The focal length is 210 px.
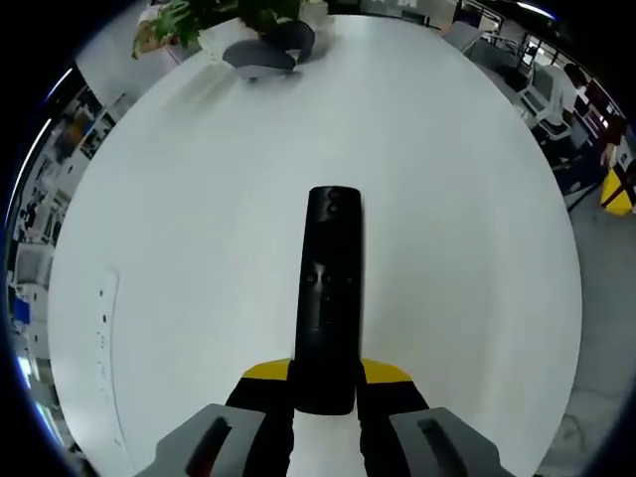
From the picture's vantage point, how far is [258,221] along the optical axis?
15.2 centimetres

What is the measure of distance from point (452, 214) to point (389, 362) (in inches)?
4.88

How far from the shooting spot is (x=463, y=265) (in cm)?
13.6

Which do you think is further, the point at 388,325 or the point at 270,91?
the point at 270,91

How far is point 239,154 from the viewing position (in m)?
0.175

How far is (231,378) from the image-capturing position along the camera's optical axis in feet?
0.390

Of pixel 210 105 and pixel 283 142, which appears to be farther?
pixel 210 105

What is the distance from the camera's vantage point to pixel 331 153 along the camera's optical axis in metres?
0.169

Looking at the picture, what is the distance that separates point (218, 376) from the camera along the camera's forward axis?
119mm

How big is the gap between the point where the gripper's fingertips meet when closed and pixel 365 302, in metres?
0.034

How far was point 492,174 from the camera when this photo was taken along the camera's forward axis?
0.161 m

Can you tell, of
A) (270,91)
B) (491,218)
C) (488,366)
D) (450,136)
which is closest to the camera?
(488,366)

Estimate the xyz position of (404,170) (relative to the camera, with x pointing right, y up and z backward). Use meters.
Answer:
(0.066, 0.073, -0.162)

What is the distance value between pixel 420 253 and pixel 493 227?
8.5 cm

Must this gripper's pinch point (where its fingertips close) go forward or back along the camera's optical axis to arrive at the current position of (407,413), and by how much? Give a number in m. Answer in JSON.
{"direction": "back", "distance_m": 0.071}

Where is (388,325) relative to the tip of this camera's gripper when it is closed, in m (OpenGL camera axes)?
(0.041, 0.005, -0.003)

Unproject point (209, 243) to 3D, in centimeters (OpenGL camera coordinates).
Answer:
(-9.6, 0.9, -14.9)

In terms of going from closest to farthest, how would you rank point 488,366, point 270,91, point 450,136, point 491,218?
point 488,366 → point 491,218 → point 450,136 → point 270,91

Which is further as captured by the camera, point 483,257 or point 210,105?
point 210,105

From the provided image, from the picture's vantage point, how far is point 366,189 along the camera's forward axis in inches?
6.17

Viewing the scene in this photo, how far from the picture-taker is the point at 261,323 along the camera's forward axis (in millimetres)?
130

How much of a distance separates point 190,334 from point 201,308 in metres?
0.024

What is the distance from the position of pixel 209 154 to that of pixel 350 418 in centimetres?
27.0

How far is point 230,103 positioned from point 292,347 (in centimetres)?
30.5

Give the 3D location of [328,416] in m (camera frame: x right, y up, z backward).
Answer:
(0.000, -0.108, -0.110)

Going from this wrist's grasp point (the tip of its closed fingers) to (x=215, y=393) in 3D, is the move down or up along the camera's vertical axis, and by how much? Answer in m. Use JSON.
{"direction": "down", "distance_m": 0.052}

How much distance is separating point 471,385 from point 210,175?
291 mm
